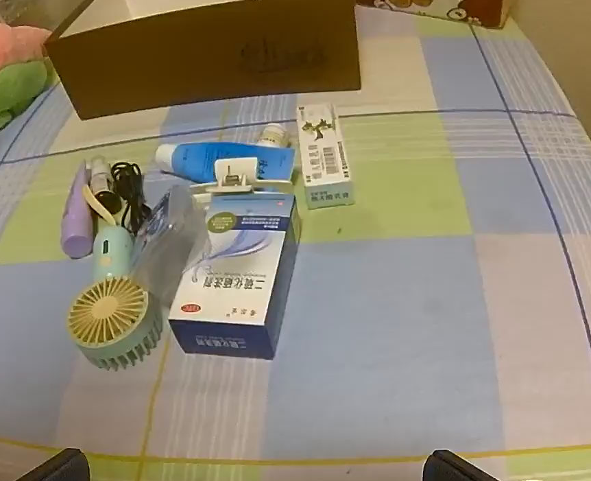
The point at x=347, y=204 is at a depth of 423 mm.
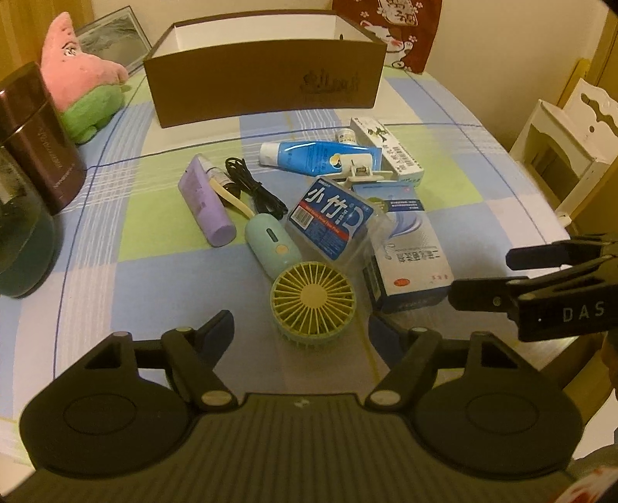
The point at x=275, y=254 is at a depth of 232 mm.
